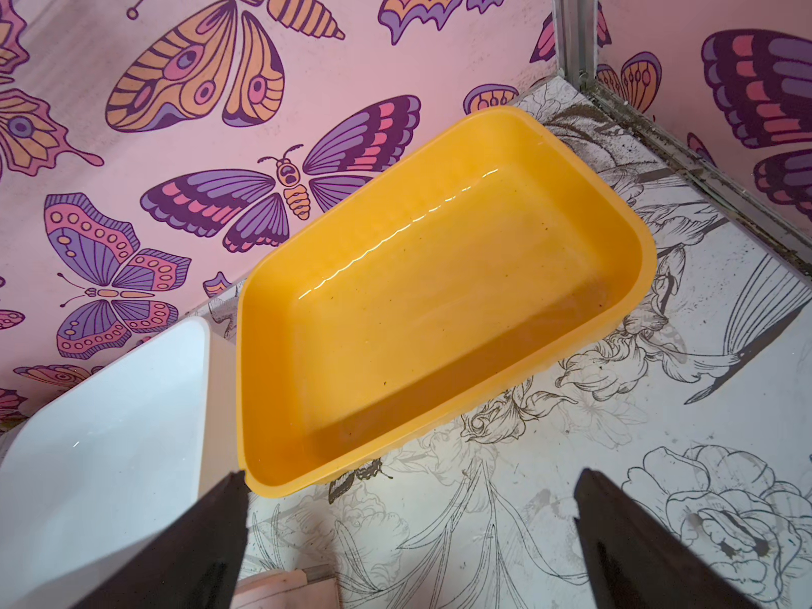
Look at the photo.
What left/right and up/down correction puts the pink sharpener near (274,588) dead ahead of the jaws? Left: 0.092 meters; down: 0.173 meters
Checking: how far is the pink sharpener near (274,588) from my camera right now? 0.226 meters
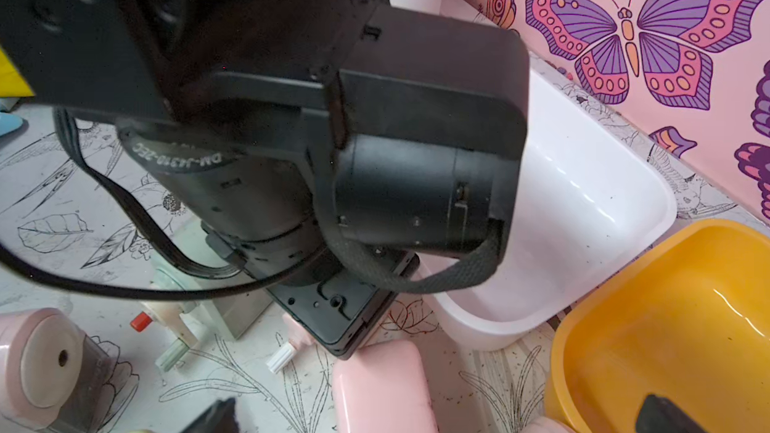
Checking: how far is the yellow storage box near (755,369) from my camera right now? 0.347 meters
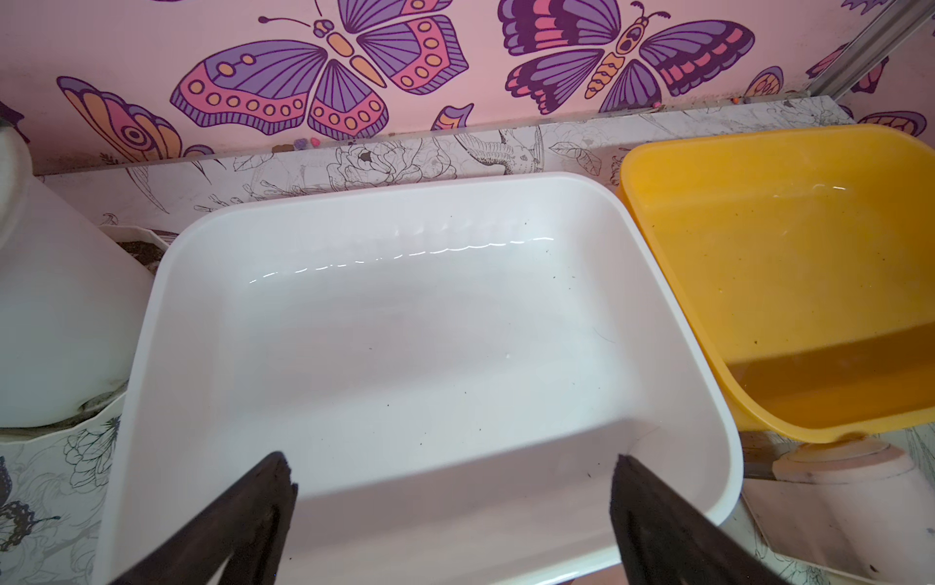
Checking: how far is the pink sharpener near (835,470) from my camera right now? 0.187 meters
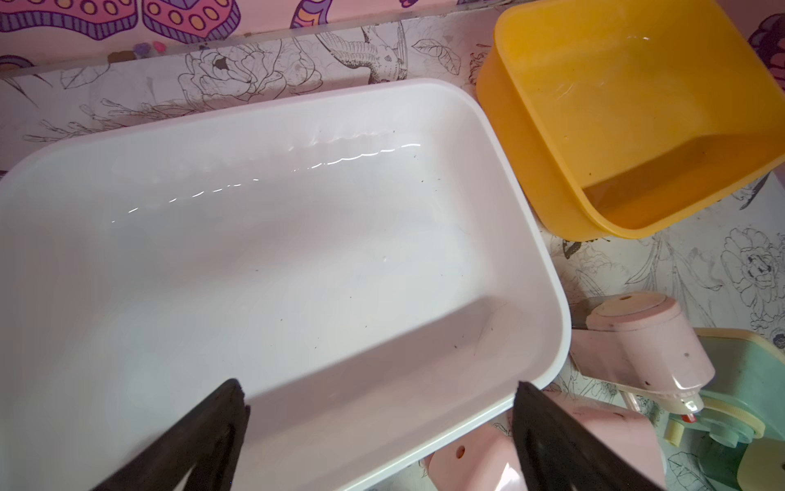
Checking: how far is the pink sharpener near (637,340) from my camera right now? 0.208 meters
